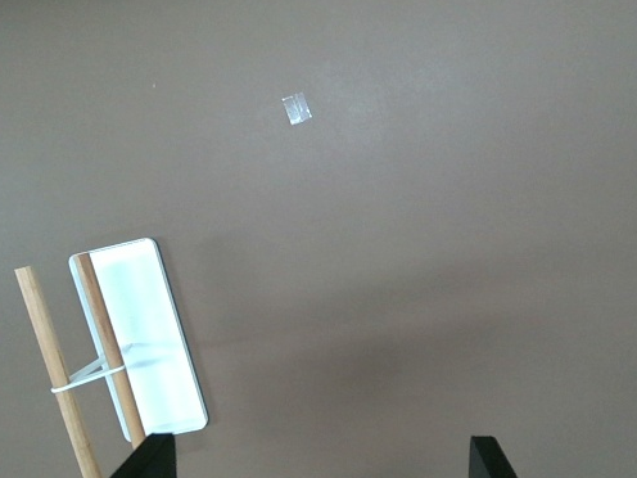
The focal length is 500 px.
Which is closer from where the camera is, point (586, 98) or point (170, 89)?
point (586, 98)

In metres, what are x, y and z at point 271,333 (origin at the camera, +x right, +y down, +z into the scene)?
(-0.054, 0.111, 0.586)

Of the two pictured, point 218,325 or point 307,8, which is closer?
point 307,8

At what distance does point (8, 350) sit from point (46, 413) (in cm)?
9.1

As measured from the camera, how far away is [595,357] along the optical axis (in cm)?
54.5

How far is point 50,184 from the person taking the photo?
1.954 ft

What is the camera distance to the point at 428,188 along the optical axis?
545 mm

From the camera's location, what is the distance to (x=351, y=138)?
0.549 metres

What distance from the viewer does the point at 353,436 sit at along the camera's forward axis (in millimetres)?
590

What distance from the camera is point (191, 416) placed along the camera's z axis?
60.6cm

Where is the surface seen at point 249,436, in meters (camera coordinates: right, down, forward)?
(-0.083, 0.241, 0.606)

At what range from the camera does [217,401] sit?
604 mm

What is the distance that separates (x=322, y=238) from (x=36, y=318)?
290mm

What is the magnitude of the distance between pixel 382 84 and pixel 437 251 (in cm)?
19.2

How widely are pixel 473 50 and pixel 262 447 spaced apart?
20.39 inches

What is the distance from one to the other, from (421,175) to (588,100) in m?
0.193

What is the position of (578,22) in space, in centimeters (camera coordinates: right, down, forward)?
(27.2, -22.7, 50.6)

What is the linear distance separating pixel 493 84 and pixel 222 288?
377 mm

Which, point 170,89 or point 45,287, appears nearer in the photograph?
point 170,89

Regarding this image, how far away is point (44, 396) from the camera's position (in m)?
0.630

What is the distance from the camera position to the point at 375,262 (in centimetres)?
56.2
